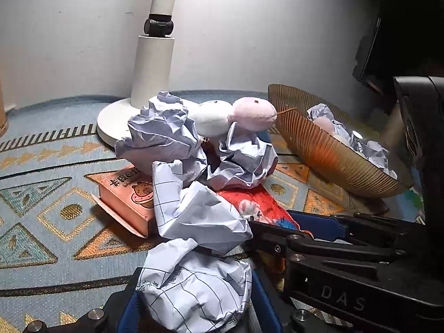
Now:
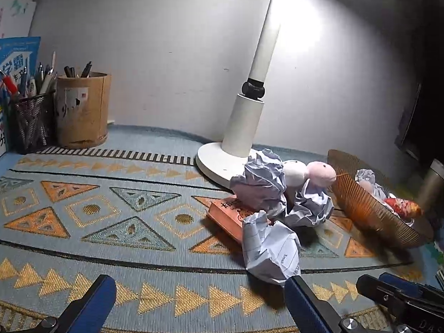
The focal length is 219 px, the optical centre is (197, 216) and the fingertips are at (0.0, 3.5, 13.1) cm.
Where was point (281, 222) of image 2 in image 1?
[206, 187]
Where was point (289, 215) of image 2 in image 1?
[213, 177]
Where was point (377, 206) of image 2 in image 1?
[338, 146]
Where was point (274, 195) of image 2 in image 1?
[182, 153]
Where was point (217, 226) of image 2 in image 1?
[107, 214]
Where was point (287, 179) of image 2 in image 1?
[203, 127]
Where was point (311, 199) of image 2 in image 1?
[240, 150]
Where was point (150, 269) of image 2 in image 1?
[31, 294]
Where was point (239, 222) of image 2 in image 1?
[133, 203]
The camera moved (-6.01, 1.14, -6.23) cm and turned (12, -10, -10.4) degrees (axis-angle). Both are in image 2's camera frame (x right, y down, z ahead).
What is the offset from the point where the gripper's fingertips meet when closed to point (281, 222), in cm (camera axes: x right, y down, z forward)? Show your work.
Match in image 1: (206, 187)
Lens distortion: too large to triangulate
Estimated depth ≈ 25.1 cm
Right of the camera ≈ 10.2 cm
Down from the camera ≈ 0.7 cm
Offset = (right, down, depth) − fingertips = (10.2, 0.7, 25.1) − (0.0, 3.5, 13.1) = (10.2, -2.8, 12.0) cm
Between the fingers? no
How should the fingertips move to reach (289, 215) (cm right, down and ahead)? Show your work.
Match in image 1: (213, 177)
Lens distortion: too large to triangulate
Estimated depth ≈ 23.3 cm
Right of the camera ≈ 10.4 cm
Down from the camera ≈ 0.0 cm
Offset = (right, down, depth) − fingertips = (10.4, 0.0, 23.3) − (0.0, 3.5, 13.1) = (10.4, -3.5, 10.2) cm
Between the fingers? no
